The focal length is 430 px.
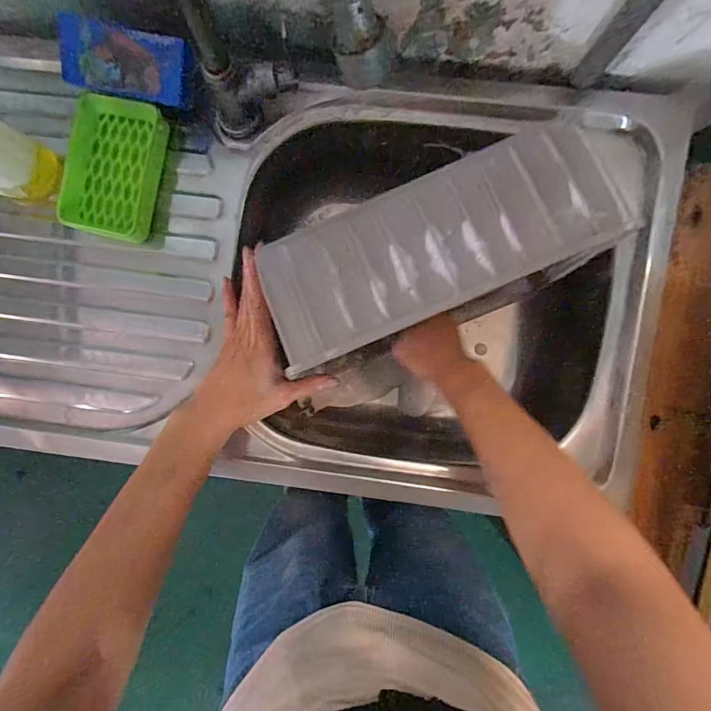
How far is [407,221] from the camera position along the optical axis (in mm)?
344

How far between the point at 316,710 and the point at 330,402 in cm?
31.3

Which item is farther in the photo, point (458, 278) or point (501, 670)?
point (501, 670)

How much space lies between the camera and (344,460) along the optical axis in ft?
1.44

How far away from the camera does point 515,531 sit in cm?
32.8

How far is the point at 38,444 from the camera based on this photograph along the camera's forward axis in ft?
1.44

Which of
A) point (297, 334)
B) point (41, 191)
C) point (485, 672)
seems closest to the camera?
point (297, 334)

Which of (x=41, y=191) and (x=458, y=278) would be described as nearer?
(x=458, y=278)

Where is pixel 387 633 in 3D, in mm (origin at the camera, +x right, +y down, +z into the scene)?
(24, 234, 351)

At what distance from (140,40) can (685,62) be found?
463 mm

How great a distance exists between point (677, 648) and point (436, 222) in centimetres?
29.9

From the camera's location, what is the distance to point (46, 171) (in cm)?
40.3

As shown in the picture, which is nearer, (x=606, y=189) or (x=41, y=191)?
(x=606, y=189)

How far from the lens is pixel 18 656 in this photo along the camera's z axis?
0.779 ft

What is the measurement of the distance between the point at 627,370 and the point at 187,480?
15.72 inches

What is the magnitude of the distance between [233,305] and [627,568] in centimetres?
35.1

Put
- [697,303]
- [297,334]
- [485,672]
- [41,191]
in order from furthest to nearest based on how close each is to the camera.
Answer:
1. [697,303]
2. [41,191]
3. [485,672]
4. [297,334]

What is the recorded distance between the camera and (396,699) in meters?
0.29

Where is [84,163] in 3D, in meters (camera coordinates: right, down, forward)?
(-0.256, -0.179, 0.394)

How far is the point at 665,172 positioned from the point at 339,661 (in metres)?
0.51

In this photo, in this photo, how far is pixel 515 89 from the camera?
1.443ft

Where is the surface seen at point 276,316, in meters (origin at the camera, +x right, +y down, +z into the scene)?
(-0.064, -0.029, 0.332)

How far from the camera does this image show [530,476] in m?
0.33
